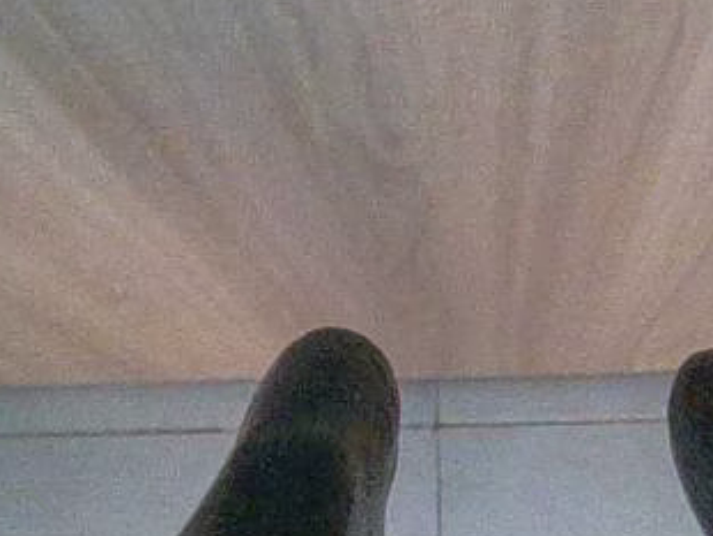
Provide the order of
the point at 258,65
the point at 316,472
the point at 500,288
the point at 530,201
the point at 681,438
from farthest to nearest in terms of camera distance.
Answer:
the point at 500,288 > the point at 530,201 > the point at 258,65 > the point at 681,438 > the point at 316,472

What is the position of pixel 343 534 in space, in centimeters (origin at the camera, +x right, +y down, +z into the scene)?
(-0.1, 1.9, 6.4)

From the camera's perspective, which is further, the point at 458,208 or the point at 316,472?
the point at 458,208

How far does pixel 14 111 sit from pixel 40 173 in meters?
0.047

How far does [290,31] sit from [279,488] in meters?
0.205

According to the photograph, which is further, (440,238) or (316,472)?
(440,238)

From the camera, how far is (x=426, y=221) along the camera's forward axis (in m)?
0.377

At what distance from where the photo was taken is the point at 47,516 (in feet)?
2.312

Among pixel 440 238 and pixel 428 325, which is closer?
pixel 440 238

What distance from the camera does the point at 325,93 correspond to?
28.7 cm

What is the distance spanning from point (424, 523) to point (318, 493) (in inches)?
24.20

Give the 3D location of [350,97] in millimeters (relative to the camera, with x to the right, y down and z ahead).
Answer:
(-1, -52, 289)

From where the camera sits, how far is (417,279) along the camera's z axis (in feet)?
1.449

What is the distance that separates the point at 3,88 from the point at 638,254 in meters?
0.259

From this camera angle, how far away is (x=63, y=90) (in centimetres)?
29.5

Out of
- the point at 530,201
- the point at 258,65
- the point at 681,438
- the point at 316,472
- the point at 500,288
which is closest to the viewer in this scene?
the point at 316,472

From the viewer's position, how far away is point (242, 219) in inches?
15.16

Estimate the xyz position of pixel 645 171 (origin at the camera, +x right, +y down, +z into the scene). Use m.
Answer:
(0.104, -0.035, 0.327)

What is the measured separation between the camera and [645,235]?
0.382 meters

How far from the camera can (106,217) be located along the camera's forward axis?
1.282ft

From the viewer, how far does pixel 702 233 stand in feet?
1.239

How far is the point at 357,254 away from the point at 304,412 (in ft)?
1.086
